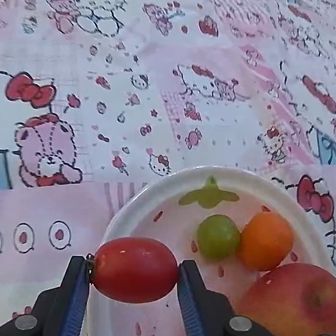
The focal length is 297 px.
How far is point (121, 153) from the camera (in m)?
0.216
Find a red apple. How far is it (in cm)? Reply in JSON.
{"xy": [299, 301], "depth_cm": 14.3}
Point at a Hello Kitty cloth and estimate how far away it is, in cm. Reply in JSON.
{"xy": [34, 85], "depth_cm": 22.8}
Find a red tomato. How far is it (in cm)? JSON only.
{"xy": [136, 269], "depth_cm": 10.8}
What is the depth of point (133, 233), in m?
0.192
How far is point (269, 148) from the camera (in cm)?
24.5
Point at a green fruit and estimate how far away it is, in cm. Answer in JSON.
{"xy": [218, 238], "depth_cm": 19.6}
